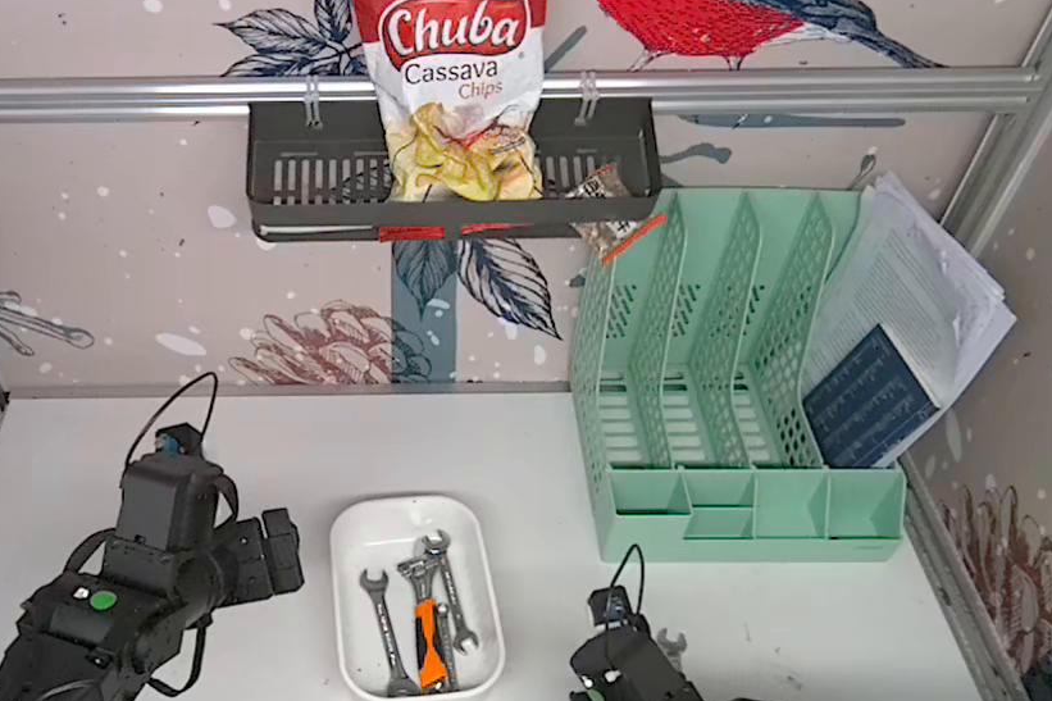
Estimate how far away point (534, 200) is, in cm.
90.5
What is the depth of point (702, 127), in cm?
102.5
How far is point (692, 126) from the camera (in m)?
1.02
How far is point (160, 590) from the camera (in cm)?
60.8
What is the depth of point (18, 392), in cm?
126.5
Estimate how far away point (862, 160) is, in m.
1.07
